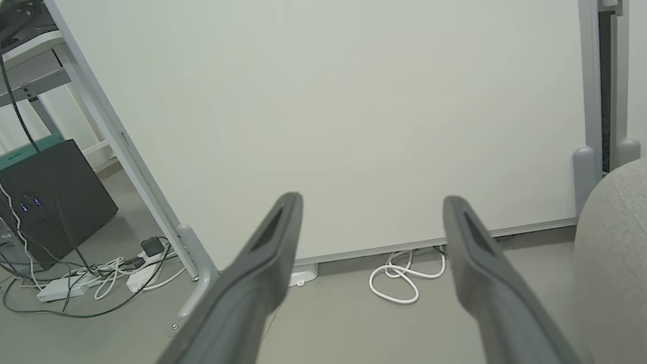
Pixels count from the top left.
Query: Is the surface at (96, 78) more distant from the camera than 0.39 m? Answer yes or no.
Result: yes
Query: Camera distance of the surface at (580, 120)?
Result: 0.607 m.
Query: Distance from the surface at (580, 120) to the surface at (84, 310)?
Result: approx 1.563 m
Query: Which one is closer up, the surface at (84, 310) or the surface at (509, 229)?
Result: Going with the surface at (509, 229).
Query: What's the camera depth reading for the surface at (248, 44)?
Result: I'd say 0.717 m.
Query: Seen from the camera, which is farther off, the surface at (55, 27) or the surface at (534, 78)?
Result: Probably the surface at (55, 27).
